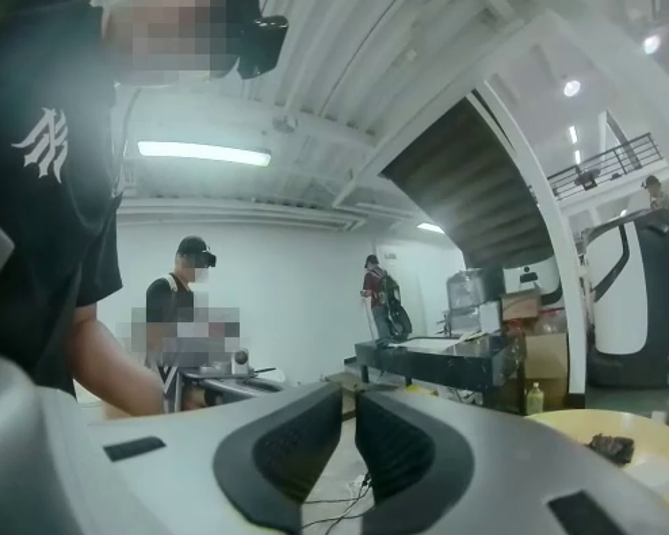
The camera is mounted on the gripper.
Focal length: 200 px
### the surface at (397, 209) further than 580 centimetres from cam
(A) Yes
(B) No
B

